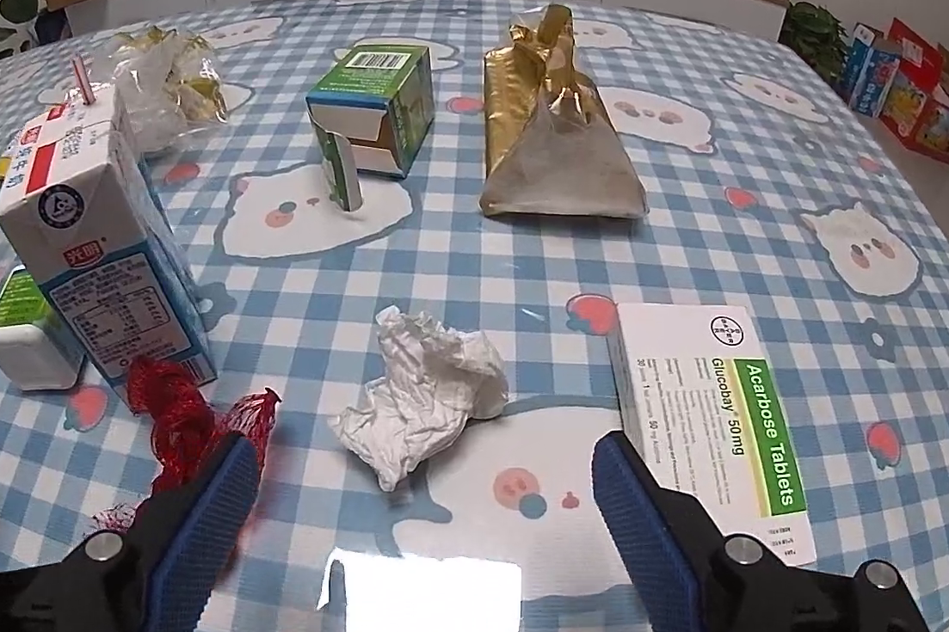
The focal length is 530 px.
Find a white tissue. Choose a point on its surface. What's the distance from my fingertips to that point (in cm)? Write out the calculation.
Where the fingertips would meet: at (435, 450), depth: about 12.9 cm
White tissue: at (443, 375), depth: about 16.6 cm
Ahead = object depth - fingertip depth = 16.6 - 12.9 = 3.7 cm
Right of the fingertips: about 0.3 cm
Down from the fingertips: about -1.4 cm
Total distance = sqrt(ahead^2 + right^2 + down^2) = sqrt(3.7^2 + 0.3^2 + (-1.4)^2) = 4.0 cm
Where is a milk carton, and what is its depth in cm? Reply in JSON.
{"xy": [80, 216], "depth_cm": 12.7}
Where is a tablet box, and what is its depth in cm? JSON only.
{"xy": [372, 100], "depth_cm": 25.1}
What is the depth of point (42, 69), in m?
0.479
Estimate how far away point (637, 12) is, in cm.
49.2
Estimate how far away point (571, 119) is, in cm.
20.6
